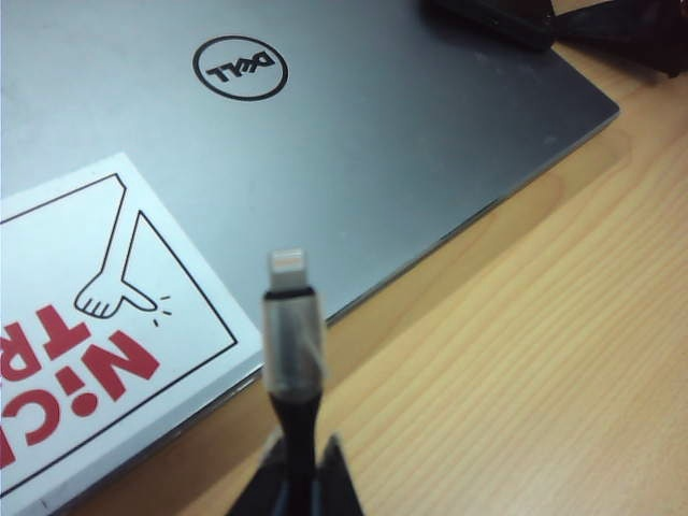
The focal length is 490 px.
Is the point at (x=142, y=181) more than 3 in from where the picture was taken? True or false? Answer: True
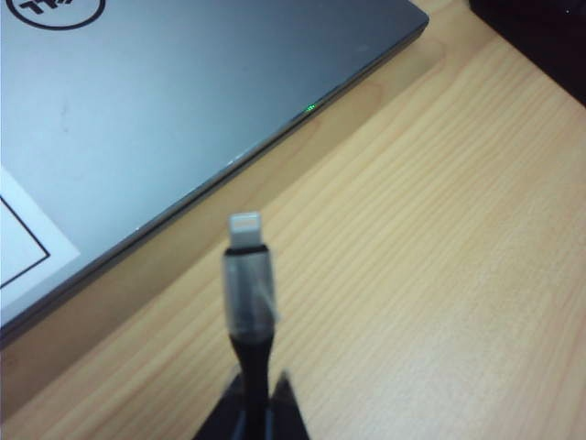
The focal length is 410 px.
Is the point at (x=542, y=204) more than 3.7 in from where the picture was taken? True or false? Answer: True
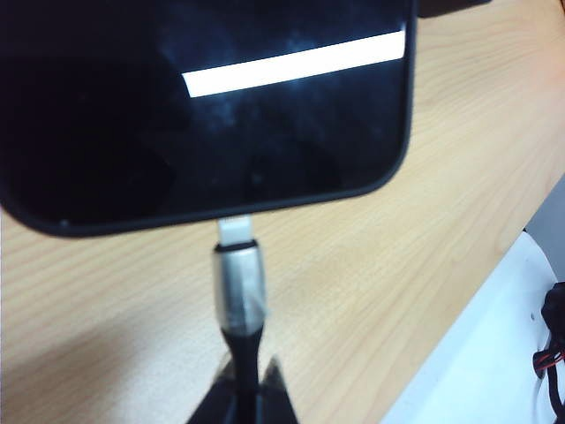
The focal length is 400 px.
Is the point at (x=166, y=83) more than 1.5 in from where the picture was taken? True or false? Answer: True
